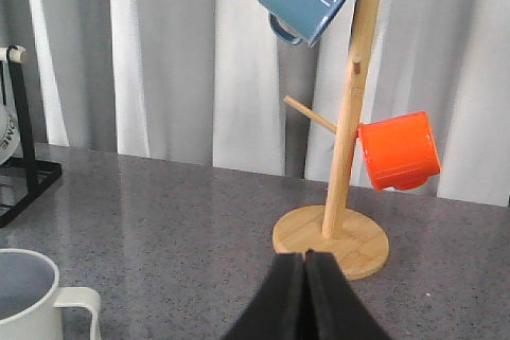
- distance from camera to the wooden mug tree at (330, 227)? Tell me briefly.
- That's 574 millimeters.
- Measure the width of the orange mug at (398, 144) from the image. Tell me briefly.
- About 67 millimeters.
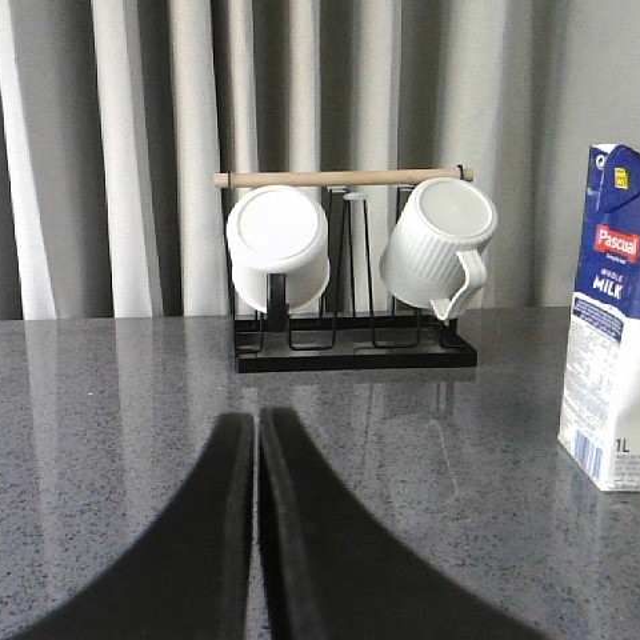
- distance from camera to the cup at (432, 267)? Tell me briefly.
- That's 563 millimeters.
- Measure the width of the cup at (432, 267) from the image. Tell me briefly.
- About 86 millimeters.
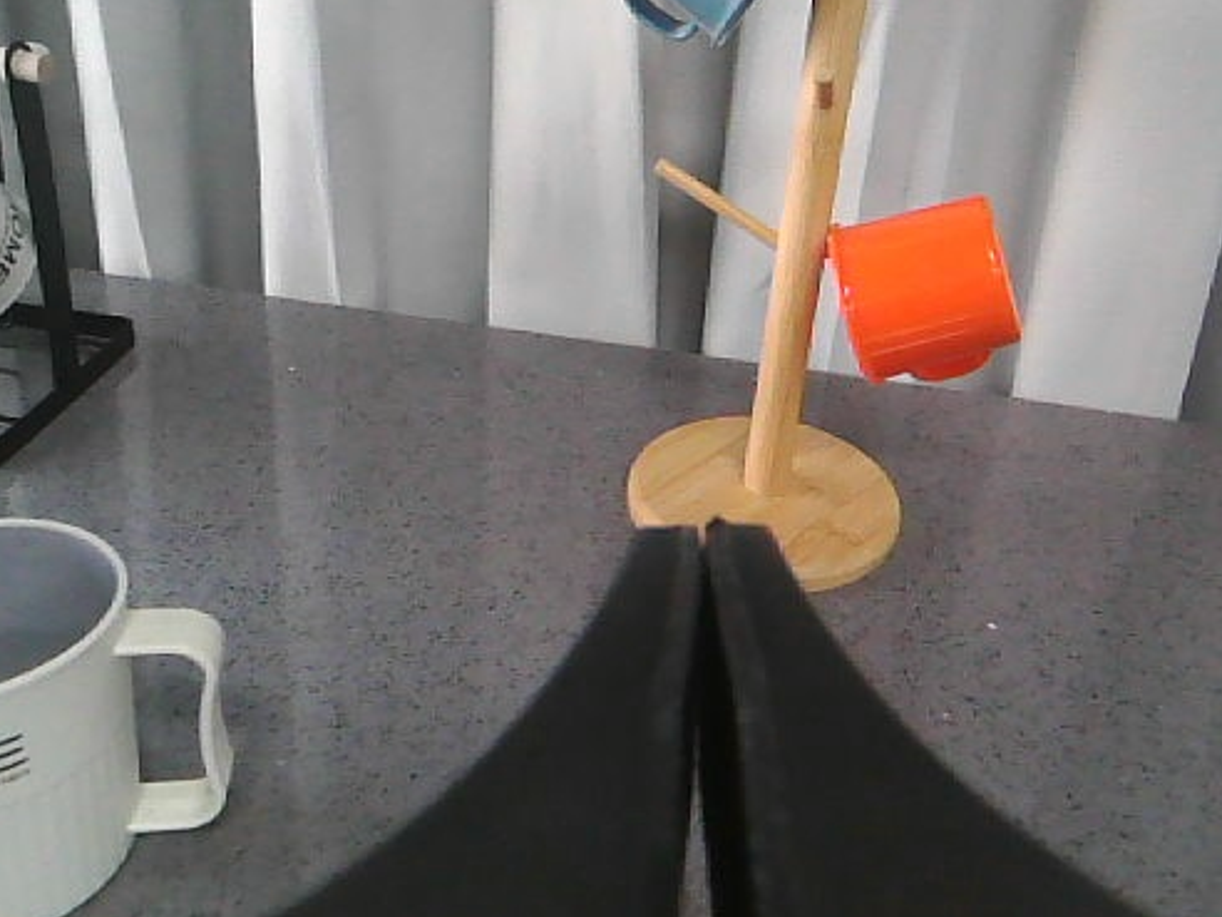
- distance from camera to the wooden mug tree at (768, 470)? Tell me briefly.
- That's 573 millimeters.
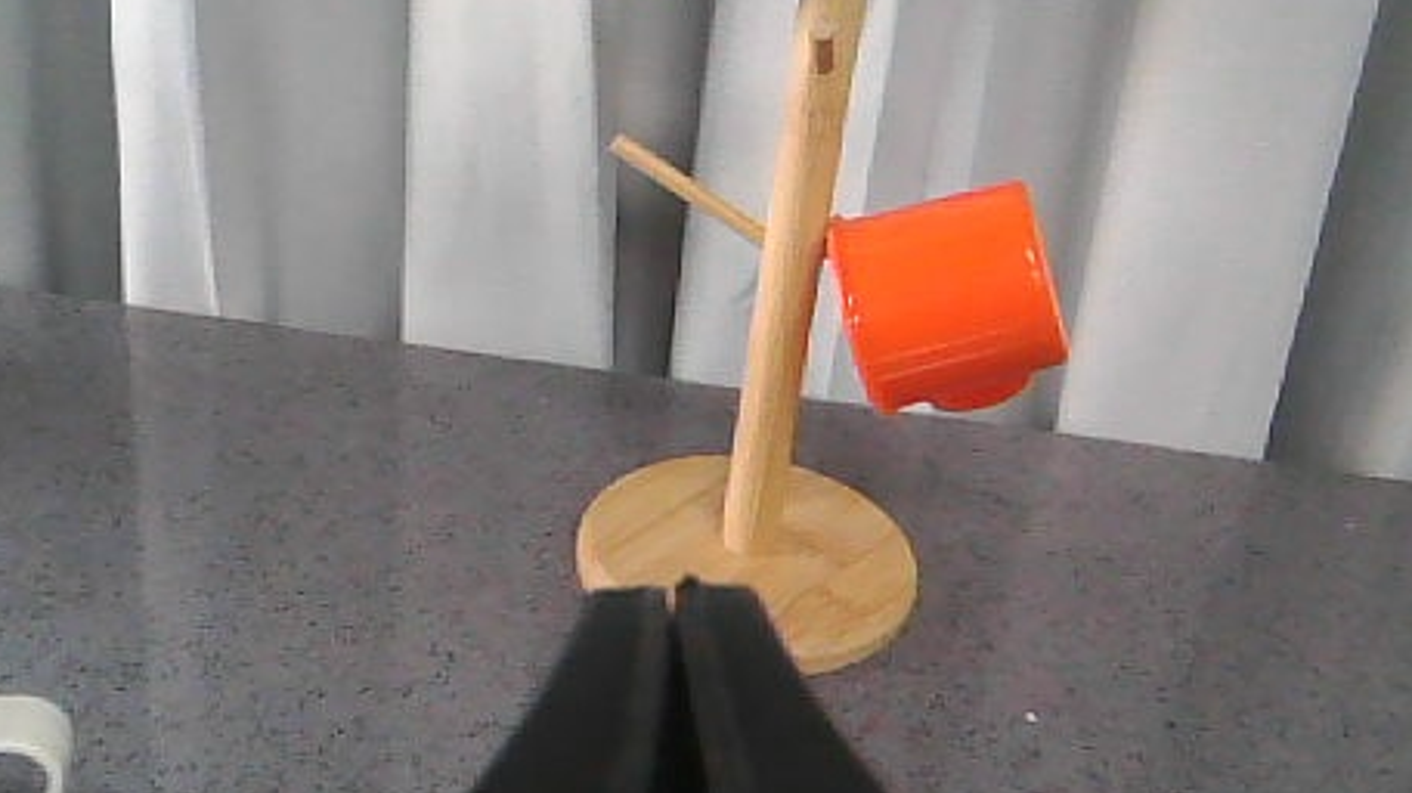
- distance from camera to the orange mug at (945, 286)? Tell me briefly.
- That's 500 millimeters.
